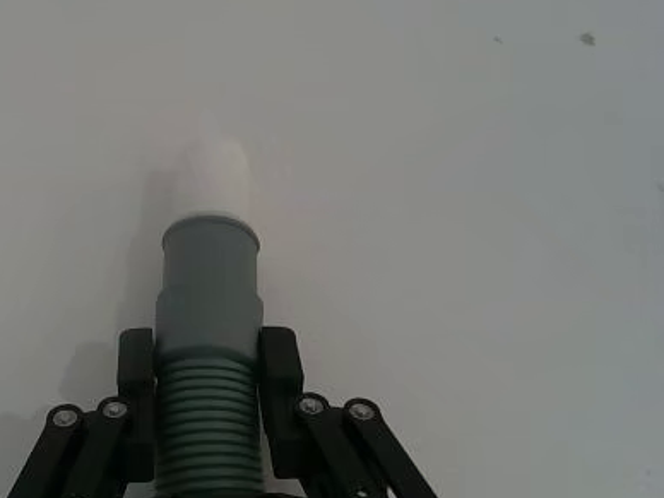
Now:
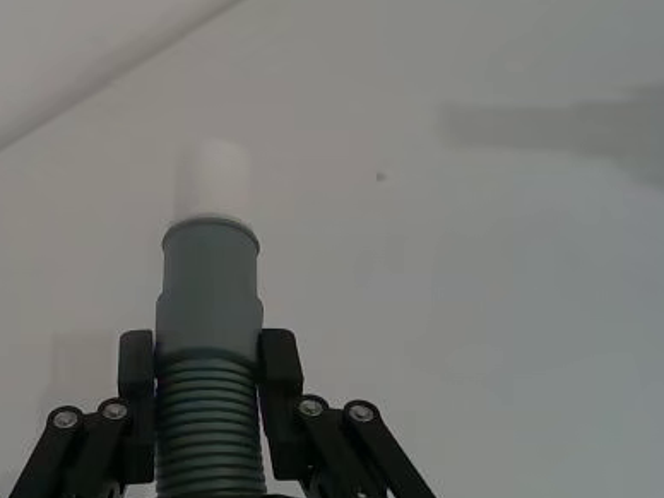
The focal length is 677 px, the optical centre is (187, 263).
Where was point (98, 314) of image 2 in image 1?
[136, 92]
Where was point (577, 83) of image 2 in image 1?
out of view
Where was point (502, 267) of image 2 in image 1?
[653, 166]
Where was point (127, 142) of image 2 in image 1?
out of view
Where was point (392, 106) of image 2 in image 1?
out of view
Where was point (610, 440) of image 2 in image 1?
out of view
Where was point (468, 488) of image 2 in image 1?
[547, 411]
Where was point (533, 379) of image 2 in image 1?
[661, 305]
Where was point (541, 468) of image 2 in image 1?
[646, 412]
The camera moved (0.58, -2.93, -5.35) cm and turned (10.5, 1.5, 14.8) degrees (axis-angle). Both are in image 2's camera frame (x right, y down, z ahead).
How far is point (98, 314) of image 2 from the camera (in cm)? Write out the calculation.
In image 1: (136, 92)
Lens distortion: small
Without the rotation = (136, 92) rotated by (-10.5, -1.5, -14.8) degrees = (95, 238)
Parallax in y = 238 - 314 = -76 px
Pixels from centre = 238 - 263 = -25 px
Depth = (focal length · move down - pixels from centre · move ahead) / parallax = (677 · (-2.93) - (-25) · (-5.35)) / (-76) = (-1983.61 - 133.75) / (-76) = -2117.36 / (-76) = 27.9 cm
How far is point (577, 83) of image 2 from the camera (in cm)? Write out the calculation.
In image 1: out of view, so can't triangulate
Depth by eye ≈ 35.1 cm
